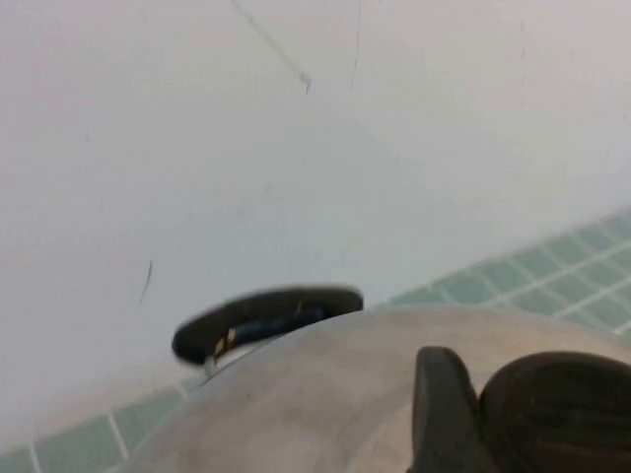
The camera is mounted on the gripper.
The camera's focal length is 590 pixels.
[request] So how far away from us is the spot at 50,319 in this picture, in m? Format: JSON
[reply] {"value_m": 0.375}
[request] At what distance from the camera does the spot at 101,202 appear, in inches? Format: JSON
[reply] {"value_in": 14.2}
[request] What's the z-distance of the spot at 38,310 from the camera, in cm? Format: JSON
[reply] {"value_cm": 36.8}
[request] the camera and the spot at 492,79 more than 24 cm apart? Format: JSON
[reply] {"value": true}
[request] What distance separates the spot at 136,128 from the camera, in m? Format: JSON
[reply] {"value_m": 0.351}
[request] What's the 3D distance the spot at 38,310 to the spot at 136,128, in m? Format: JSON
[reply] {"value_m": 0.128}
